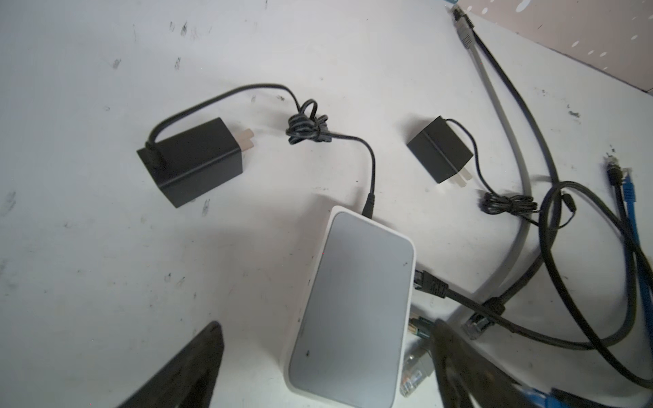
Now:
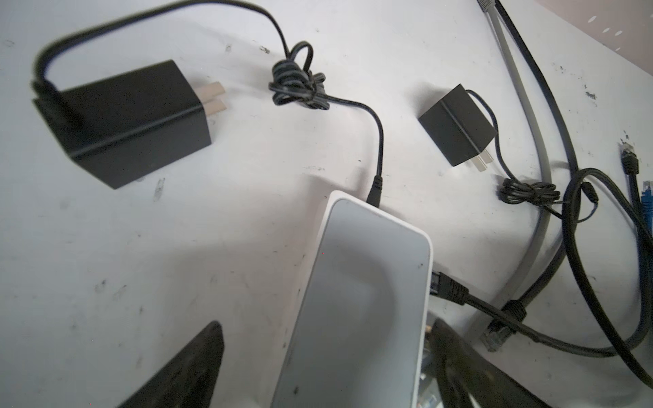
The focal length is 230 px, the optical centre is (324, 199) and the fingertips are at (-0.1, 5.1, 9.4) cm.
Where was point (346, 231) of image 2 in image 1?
[344, 237]
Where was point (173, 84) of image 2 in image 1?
[221, 134]
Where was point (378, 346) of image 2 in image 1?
[370, 325]
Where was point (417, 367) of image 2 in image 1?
[401, 343]
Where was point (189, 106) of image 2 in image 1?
[232, 149]
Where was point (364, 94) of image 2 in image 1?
[360, 126]
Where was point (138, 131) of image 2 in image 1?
[199, 168]
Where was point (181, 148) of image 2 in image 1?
[222, 177]
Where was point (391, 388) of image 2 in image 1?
[380, 358]
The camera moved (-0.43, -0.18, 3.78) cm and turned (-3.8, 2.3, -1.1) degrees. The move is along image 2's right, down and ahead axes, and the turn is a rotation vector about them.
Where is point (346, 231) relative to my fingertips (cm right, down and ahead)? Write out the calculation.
Same point in image 1: (344, 237)
Lens distortion: small
Corrected for the turn = (344, 237) rotated by (3.8, -2.3, 1.1) degrees = (334, 222)
Shift in x = 334 - 346 = -12 px
Pixels from centre = 334 - 324 = 10 px
Depth = (focal length * move right - pixels from centre * move ahead) / shift = (230 * (-0.43) - 10 * 3.78) / (-12) = (-98.9 - 37.8) / (-12) = -136.7 / (-12) = 11.4 cm
Right of the camera = (x - centre x) * depth / focal length = (346 - 324) * 11.4 / 230 = 1.1 cm
Down from the camera = (y - centre y) * depth / focal length = (231 - 199) * 11.4 / 230 = 1.6 cm
Offset = (right, down, depth) - fingertips = (1.1, 1.6, 11.4) - (-0.1, 5.1, 9.4) = (1.2, -3.5, 2.0) cm
Would closing now pinch that exact spot? no
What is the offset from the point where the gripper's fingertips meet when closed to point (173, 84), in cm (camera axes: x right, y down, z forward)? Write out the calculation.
Same point in image 1: (221, 134)
Lens distortion: small
Corrected for the turn = (221, 134) rotated by (3.8, -2.3, 1.1) degrees = (209, 114)
Shift in x = 209 - 173 = 36 px
Pixels from centre = 209 - 324 = -115 px
Depth = (focal length * move right - pixels from centre * move ahead) / shift = (230 * (-0.43) - (-115) * 3.78) / 36 = (-98.9 - (-434.7)) / 36 = 335.8 / 36 = 9.3 cm
Right of the camera ≈ -6.2 cm
Down from the camera ≈ -4.3 cm
Offset = (right, down, depth) - fingertips = (-6.2, -4.3, 9.3) - (-0.1, 5.1, 9.4) = (-6.1, -9.4, -0.1) cm
Would closing now pinch that exact spot? no
